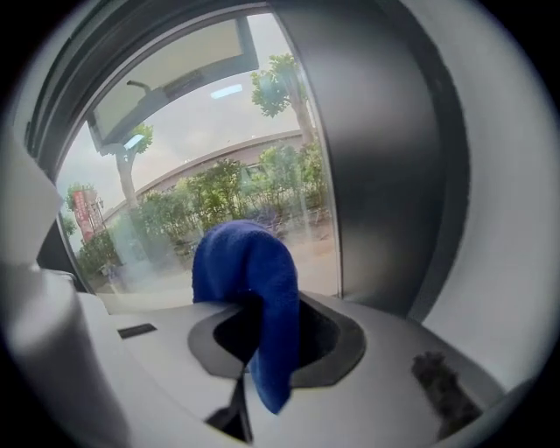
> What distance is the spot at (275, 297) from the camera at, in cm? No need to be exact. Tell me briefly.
About 7 centimeters.
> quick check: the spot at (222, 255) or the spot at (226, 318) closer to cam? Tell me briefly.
It looks like the spot at (226, 318) is nearer.
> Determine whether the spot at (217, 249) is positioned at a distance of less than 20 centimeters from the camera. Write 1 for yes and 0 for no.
1
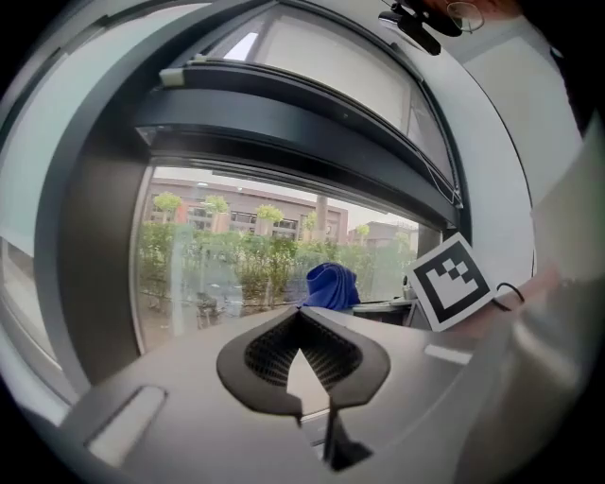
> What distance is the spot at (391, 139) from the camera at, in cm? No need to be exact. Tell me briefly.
About 19 centimeters.
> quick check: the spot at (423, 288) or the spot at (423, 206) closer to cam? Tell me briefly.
It looks like the spot at (423, 288) is nearer.
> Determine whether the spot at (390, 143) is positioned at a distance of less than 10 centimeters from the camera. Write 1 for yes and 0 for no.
0
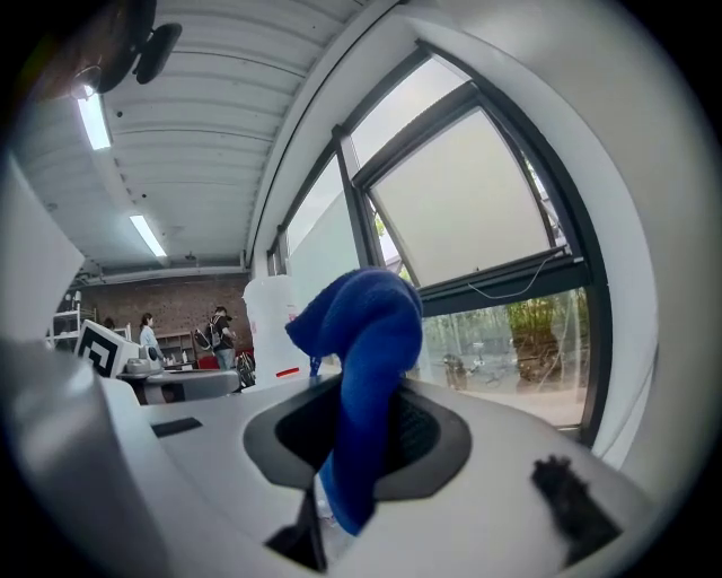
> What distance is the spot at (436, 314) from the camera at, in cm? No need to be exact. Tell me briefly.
About 69 centimeters.
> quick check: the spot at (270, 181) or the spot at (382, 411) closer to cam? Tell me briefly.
It looks like the spot at (382, 411) is nearer.
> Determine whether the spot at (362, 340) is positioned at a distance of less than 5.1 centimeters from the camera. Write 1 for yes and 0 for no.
0
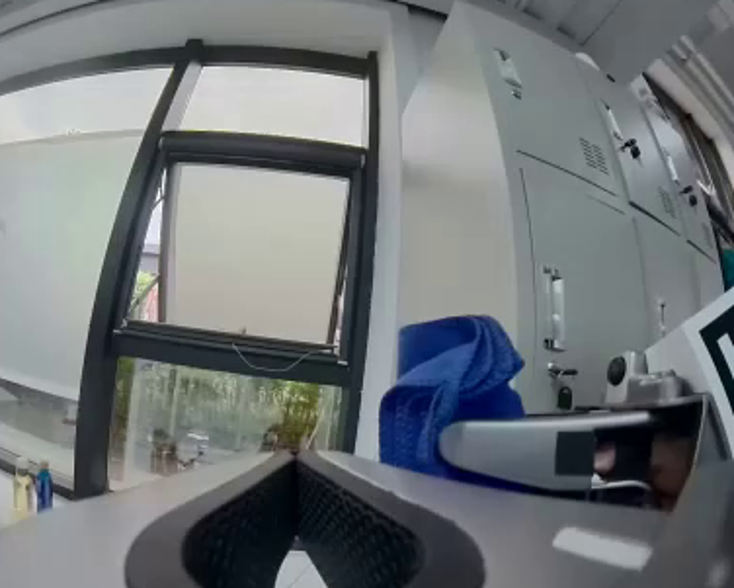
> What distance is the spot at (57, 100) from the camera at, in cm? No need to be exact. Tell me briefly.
About 92 centimeters.
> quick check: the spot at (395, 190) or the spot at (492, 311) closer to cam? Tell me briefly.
It looks like the spot at (492, 311) is nearer.
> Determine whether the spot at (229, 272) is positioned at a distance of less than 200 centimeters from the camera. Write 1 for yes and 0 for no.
1
